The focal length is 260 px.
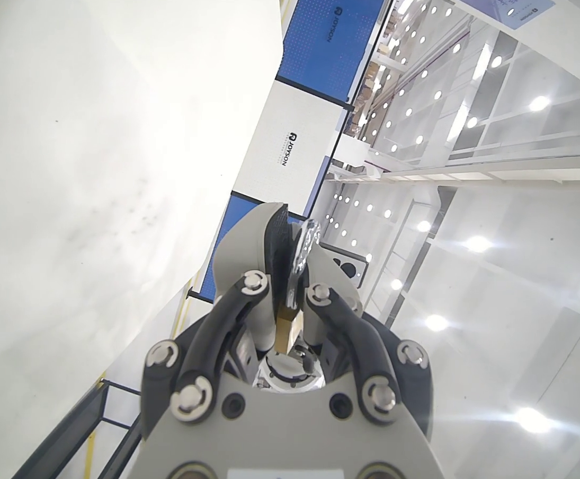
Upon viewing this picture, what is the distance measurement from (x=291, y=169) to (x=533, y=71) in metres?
7.545

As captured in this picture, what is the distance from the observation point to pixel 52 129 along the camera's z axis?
0.408 ft

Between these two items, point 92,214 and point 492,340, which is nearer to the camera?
point 92,214

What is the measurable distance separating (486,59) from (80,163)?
1065.8 cm

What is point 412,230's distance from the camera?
9523mm

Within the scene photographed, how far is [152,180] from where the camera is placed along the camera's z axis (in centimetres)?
24.8

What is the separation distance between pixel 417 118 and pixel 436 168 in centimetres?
251.3

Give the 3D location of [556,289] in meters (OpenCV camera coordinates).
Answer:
(5.829, 1.118, 5.121)

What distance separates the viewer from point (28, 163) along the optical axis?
120 millimetres

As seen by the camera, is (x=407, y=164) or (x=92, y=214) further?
(x=407, y=164)

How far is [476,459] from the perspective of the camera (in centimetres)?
603.6

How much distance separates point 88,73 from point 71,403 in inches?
13.62

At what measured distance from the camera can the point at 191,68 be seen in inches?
8.95

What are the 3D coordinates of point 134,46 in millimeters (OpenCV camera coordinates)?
(-100, -124, 152)

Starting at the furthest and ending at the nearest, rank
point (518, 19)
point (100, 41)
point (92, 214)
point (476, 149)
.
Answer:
point (476, 149) → point (518, 19) → point (92, 214) → point (100, 41)

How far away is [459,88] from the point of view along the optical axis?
7586 mm

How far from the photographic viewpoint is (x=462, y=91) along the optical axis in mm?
7468

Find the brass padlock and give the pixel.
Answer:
(283, 330)
